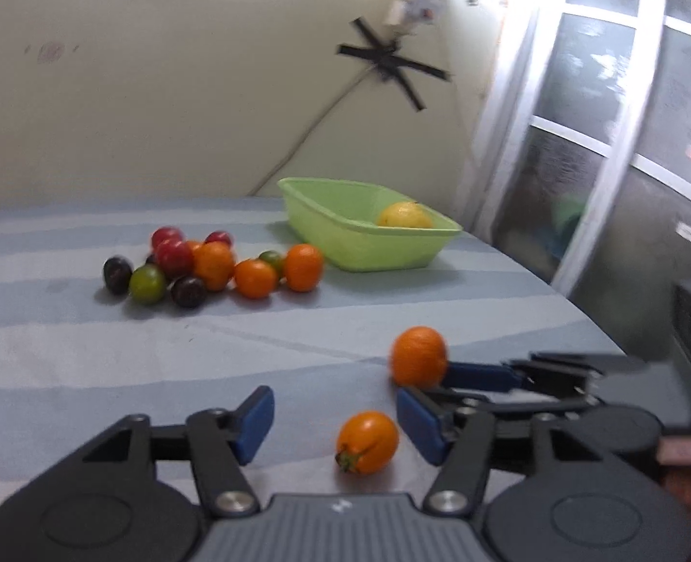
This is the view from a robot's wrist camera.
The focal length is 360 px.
Depth of the mandarin at x=418, y=356 from the viewer, in cm? -> 21
how far is the spot at pixel x=638, y=412 from the striped cloth at x=65, y=355 in real life
I need it in cm. -> 31
How far away does the striped cloth at x=65, y=355 sit from the point where this was shot, in cm? -> 17
Compare the spot at pixel x=194, y=127 with the spot at pixel x=434, y=107: which one is closer to the camera? -> spot at pixel x=194, y=127
Camera-to-spot at pixel x=373, y=99 range, in cm? -> 53
Would you say the spot at pixel x=205, y=192 or the spot at pixel x=638, y=412 is farther from the camera? -> spot at pixel x=205, y=192
